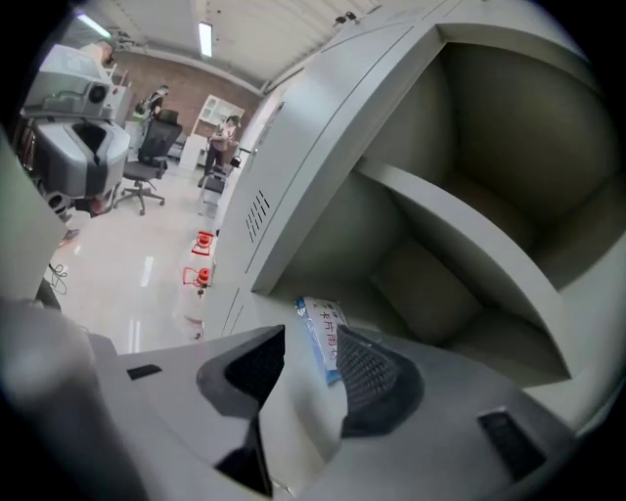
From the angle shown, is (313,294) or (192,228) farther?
(192,228)

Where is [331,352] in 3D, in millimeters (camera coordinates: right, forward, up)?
(22, 157, -122)

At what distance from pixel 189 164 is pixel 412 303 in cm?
430.9

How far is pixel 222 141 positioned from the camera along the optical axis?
205.3cm

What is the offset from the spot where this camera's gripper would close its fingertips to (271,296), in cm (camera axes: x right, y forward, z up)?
(-5.0, 8.9, -0.9)

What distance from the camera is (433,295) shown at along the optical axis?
0.331m

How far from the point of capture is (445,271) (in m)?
0.319

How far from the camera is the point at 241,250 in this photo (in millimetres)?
229

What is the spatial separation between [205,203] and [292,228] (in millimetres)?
2287

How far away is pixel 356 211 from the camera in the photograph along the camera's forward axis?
22.5 centimetres

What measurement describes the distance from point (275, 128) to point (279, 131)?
0.035 meters

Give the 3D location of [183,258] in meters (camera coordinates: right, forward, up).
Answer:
(-0.721, 0.671, -0.039)

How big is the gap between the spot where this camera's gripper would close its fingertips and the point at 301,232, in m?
0.085

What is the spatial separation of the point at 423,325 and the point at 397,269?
0.181 m

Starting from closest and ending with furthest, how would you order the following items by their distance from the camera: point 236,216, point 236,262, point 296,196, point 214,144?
point 296,196 < point 236,262 < point 236,216 < point 214,144

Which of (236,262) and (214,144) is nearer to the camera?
(236,262)

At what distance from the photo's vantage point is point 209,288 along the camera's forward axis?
1.499 feet

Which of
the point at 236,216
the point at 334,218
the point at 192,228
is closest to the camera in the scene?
the point at 334,218

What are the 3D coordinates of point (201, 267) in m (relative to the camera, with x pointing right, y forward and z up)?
(-0.606, 0.691, -0.086)

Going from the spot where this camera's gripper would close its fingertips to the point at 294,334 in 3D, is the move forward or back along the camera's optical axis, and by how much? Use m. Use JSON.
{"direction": "forward", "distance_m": 0.062}

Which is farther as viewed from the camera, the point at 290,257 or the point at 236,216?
the point at 236,216

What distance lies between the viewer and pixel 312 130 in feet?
0.438

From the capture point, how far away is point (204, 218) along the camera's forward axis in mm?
1745

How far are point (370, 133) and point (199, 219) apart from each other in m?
2.254

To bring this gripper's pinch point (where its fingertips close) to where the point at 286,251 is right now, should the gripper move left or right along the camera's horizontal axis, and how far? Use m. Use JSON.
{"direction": "left", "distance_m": 0.022}

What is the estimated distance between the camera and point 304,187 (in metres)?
0.128

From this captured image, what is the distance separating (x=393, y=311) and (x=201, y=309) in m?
0.834
